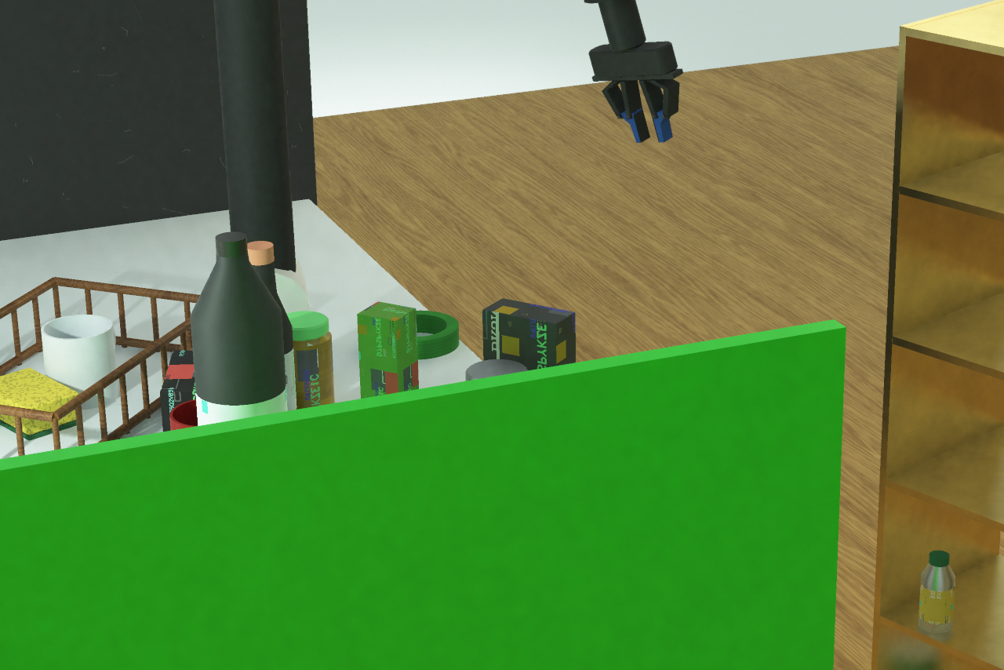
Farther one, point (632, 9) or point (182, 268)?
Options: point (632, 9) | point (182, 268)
point (182, 268)
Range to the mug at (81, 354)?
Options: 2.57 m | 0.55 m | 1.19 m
2.57 m
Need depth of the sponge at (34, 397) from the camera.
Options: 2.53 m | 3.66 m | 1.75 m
2.53 m
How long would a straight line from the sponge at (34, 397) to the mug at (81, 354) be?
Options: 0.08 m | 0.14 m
0.08 m
